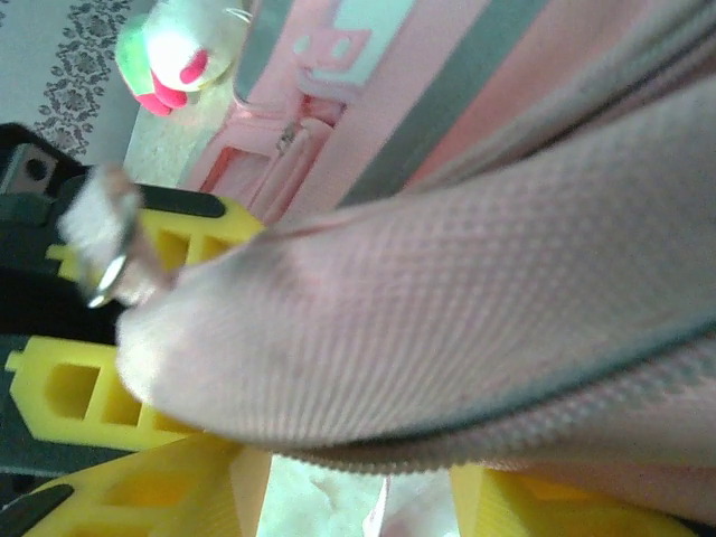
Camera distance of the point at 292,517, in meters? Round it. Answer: Somewhere near 0.28 meters.
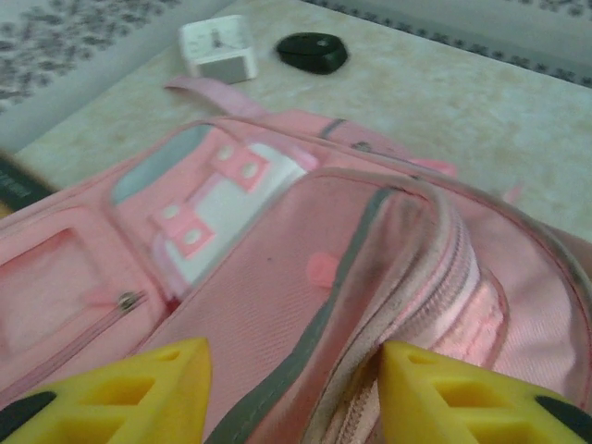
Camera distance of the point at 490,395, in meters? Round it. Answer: Somewhere near 0.07 meters.
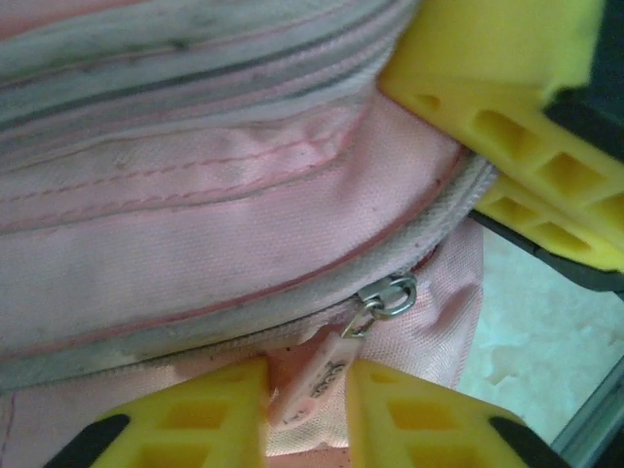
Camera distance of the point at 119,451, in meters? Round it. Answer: Somewhere near 0.05 meters.
